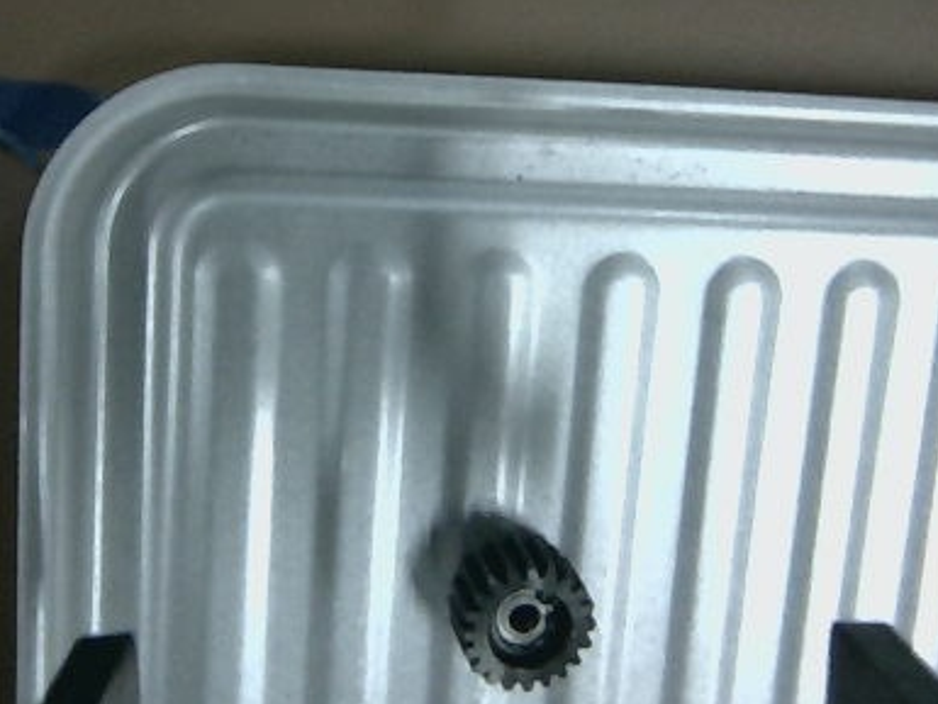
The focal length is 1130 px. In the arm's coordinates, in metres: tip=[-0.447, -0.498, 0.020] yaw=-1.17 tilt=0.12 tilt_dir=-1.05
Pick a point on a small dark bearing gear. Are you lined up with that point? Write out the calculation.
Small dark bearing gear: at (520, 605)
Spot straight below the gripper: (454, 603)
Gap right in the image ≈ 0.010 m
Gap up in the image ≈ -0.001 m
Image right, in the arm's axes = (cos(yaw), sin(yaw)) = (cos(-1.17), sin(-1.17)) = (0.390, -0.921)
Image up, in the arm's axes = (-sin(yaw), cos(yaw)) = (0.921, 0.390)
Move = gap right * image right + gap up * image up = 0.010 * (0.390, -0.921) + (-0.001) * (0.921, 0.390) = (0.003, -0.010) m
Target = tip + move = (-0.447, -0.498) + (0.003, -0.010) = (-0.444, -0.508) m
Distance to move = sqrt(0.003^2 + (-0.010)^2) = 0.010 m
Lined up (within 0.02 m)? 0.010 < 0.02, so yes
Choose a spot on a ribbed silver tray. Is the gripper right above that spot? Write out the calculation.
Ribbed silver tray: at (802, 361)
Spot straight below the gripper: (454, 603)
Gap right in the image ≈ 0.059 m
Gap up in the image ≈ 0.035 m
Image right, in the arm's axes = (cos(yaw), sin(yaw)) = (cos(-1.17), sin(-1.17)) = (0.390, -0.921)
Image up, in the arm's axes = (-sin(yaw), cos(yaw)) = (0.921, 0.390)
Move = gap right * image right + gap up * image up = 0.059 * (0.390, -0.921) + 0.035 * (0.921, 0.390) = (0.055, -0.041) m
Target = tip + move = (-0.447, -0.498) + (0.055, -0.041) = (-0.392, -0.539) m
Distance to move = sqrt(0.055^2 + (-0.041)^2) = 0.069 m
Lined up (within 0.02 m)? 0.069 >= 0.02, so no
